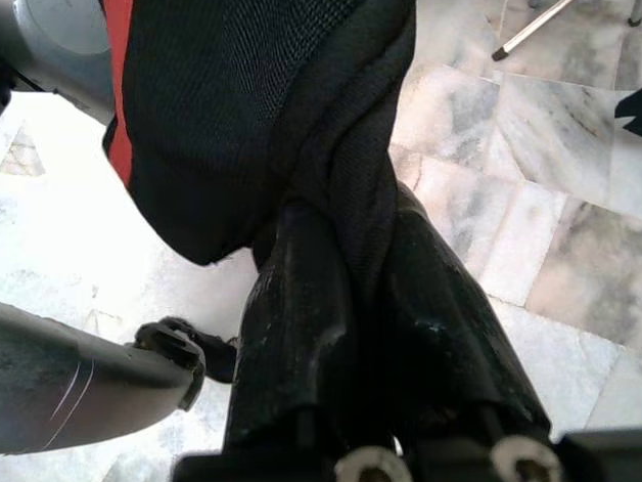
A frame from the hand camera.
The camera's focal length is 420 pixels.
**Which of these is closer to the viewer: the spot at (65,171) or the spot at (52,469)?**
The nearer one is the spot at (52,469).

